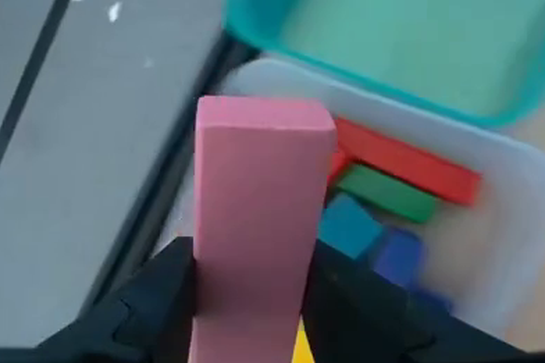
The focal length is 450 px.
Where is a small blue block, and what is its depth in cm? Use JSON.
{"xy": [351, 230], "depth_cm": 19.3}
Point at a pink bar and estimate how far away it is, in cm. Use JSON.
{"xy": [264, 138], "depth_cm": 7.7}
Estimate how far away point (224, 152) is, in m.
0.078
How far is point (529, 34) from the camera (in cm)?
19.5
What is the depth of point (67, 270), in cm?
137.9
